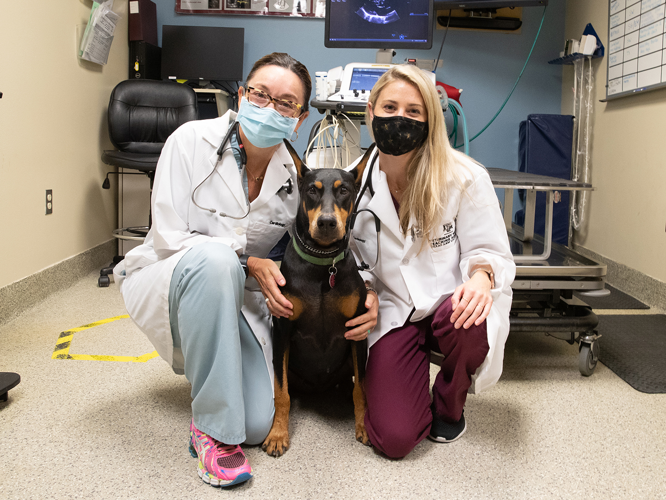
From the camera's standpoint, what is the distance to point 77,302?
280 centimetres

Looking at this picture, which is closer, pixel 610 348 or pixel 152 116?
pixel 610 348

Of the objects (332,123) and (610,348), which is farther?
(332,123)

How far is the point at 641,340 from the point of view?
2.33 meters

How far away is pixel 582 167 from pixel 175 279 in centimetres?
353

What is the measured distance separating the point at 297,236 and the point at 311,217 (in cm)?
9

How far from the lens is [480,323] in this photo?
1400 millimetres

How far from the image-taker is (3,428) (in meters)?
1.50

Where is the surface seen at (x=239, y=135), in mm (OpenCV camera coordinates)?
(-285, -350, 1572)

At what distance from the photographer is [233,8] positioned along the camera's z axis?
4109 millimetres

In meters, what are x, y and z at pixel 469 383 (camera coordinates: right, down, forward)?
(0.39, 0.38, 1.48)

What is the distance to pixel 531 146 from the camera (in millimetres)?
4039

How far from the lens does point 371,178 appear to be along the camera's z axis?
62.8 inches

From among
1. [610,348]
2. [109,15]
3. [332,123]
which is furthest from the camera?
[109,15]

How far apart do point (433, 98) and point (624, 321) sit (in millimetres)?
1806

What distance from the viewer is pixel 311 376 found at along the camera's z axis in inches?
62.5

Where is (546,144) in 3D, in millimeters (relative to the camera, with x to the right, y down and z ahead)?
(1670, -821, 4020)

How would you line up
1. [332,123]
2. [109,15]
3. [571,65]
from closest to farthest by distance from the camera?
1. [332,123]
2. [109,15]
3. [571,65]

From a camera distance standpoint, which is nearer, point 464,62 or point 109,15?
point 109,15

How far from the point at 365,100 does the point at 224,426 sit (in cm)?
162

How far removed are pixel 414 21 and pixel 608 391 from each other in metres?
2.01

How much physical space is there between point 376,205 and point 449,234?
0.24 metres

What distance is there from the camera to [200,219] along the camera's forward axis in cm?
153
